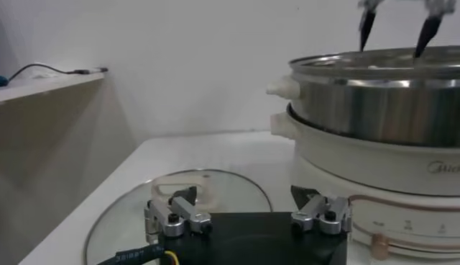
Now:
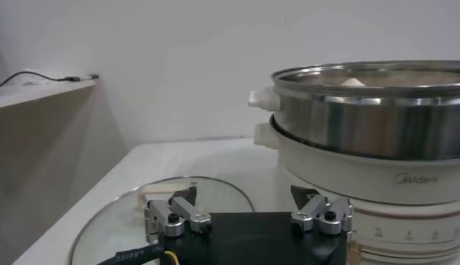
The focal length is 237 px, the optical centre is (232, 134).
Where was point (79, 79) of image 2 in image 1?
[88, 72]
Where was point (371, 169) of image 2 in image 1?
[402, 157]
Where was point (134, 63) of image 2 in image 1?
[143, 55]
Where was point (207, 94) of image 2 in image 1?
[217, 87]
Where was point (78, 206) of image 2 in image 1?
[90, 199]
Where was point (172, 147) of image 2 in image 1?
[182, 141]
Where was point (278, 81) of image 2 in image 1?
[297, 67]
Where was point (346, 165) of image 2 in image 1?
[373, 153]
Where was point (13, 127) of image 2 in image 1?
[23, 121]
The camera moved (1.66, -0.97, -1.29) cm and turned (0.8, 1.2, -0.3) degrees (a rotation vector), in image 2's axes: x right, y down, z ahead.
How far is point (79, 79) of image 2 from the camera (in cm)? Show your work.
Same point in image 1: (88, 72)
Lens distortion: small
Without the rotation = (88, 72) rotated by (-0.8, -1.2, 0.3) degrees = (82, 74)
Disparity in y = 74 - 79 = -5 px, too small to triangulate
Estimated depth ≈ 63.0 cm
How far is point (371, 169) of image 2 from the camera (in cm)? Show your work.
Same point in image 1: (402, 157)
Lens distortion: small
Without the rotation = (402, 157) rotated by (-0.8, -1.2, 0.3) degrees = (395, 161)
Disparity in x = 395 - 371 = 24 px
Pixels from centre = 395 - 232 = 163 px
Depth = (focal length × move right - pixels from centre × move ahead) / disparity = (237 × 1.66 - 163 × (-1.29)) / 24 = (393.42 - (-210.27)) / 24 = 603.69 / 24 = 25.2 cm
